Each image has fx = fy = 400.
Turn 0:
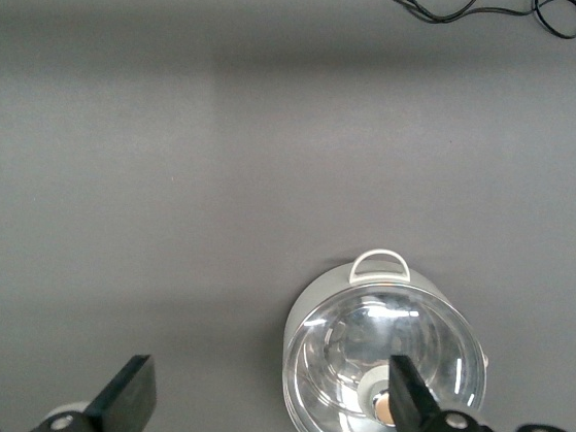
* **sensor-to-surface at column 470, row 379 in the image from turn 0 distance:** 50 cm
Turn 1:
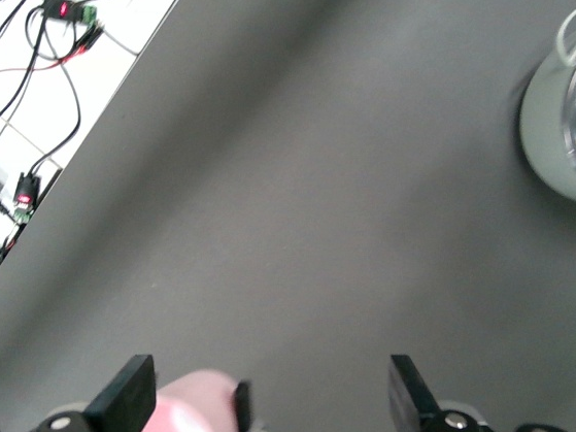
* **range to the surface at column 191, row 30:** 62 cm
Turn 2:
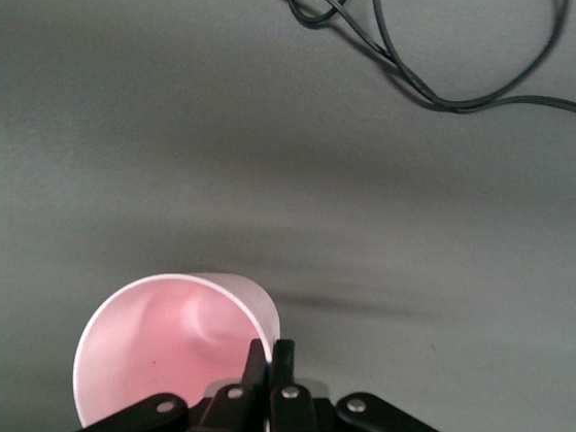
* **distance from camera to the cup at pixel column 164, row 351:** 19 cm
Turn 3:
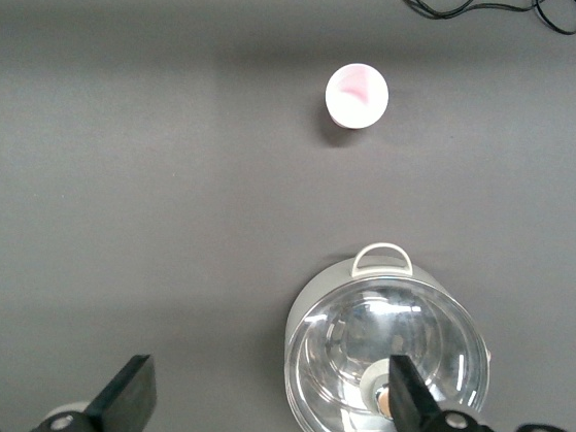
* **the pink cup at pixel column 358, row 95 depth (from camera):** 56 cm
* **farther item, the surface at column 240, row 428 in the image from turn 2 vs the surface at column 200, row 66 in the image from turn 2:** The surface at column 200, row 66 in the image from turn 2
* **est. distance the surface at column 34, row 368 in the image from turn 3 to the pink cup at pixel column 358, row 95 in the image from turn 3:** 64 cm
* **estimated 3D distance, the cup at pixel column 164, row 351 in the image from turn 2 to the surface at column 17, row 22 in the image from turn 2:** 25 cm
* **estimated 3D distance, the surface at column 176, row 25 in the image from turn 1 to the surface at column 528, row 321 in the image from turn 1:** 71 cm
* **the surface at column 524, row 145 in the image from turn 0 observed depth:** 56 cm
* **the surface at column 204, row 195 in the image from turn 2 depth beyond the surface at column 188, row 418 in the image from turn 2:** 17 cm
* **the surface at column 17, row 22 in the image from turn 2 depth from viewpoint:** 28 cm
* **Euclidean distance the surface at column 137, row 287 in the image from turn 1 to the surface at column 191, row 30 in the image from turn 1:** 43 cm
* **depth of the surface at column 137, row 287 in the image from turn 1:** 70 cm
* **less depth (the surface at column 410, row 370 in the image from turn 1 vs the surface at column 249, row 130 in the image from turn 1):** The surface at column 410, row 370 in the image from turn 1
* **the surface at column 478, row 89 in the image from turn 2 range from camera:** 27 cm
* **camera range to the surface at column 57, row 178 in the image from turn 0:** 59 cm
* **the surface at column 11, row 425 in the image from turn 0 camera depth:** 62 cm
